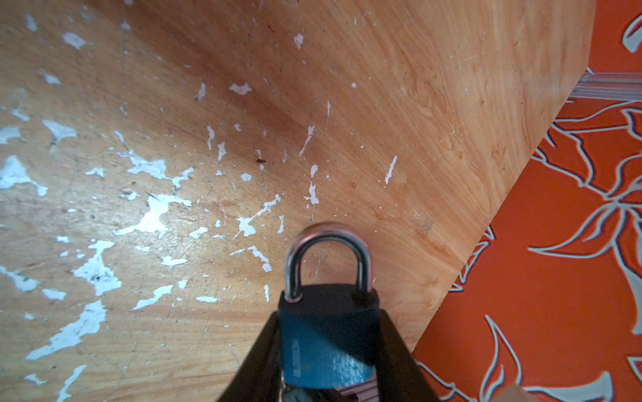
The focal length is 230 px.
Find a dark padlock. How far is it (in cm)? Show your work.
Pixel: (328, 314)
Opposite edges: (278, 306), (379, 306)
Apparent size = 379 - 278 = 101 px
Real size ~ 3.6 cm
Distance from the camera = focal length * real size / apparent size = 230 * 3.6 / 101 = 8.2 cm
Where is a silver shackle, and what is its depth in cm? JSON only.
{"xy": [322, 232], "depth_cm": 7.7}
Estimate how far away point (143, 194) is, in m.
0.121
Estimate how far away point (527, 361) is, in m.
0.431
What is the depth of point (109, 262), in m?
0.123
